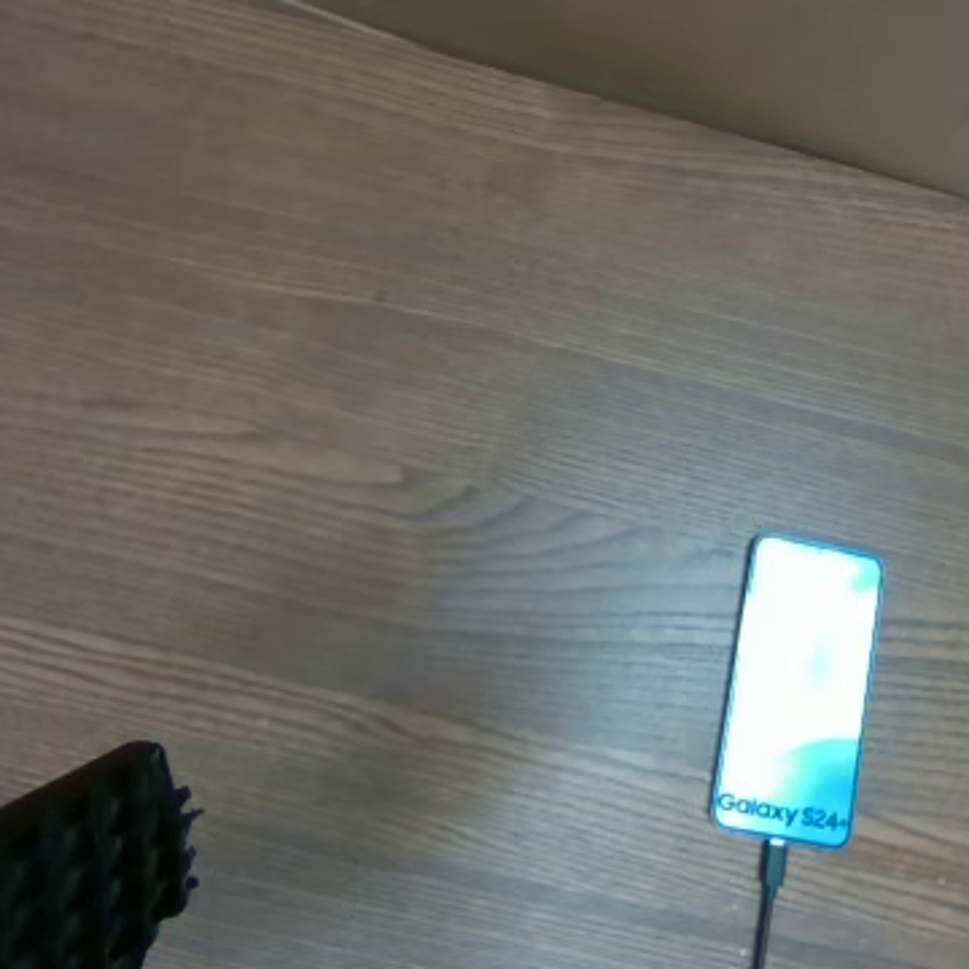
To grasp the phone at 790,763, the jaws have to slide right.
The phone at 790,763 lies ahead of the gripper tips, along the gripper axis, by 28.3cm.
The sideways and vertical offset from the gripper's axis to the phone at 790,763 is 10.0cm to the right and 26.5cm down.
